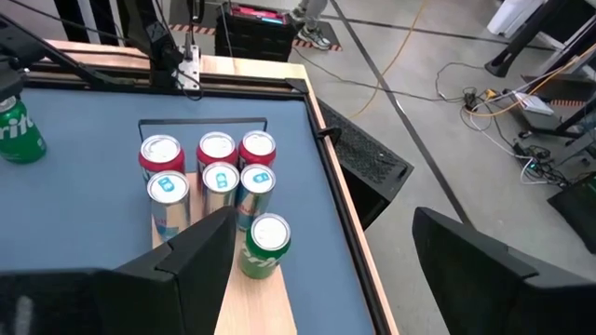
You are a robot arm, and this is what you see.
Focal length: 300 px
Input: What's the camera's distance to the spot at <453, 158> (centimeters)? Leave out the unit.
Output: 231.0
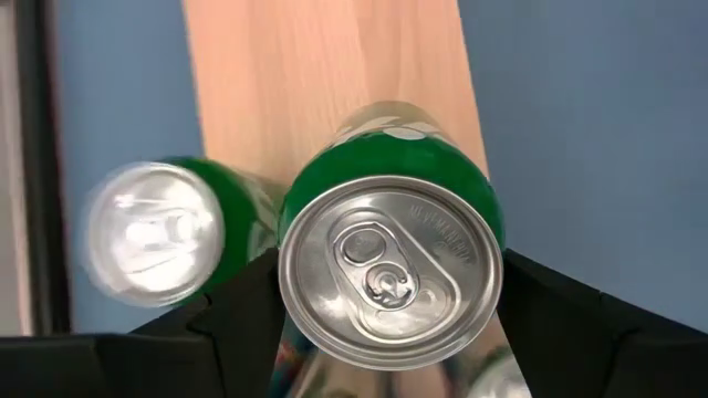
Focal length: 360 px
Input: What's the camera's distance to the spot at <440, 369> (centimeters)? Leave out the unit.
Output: 23.5
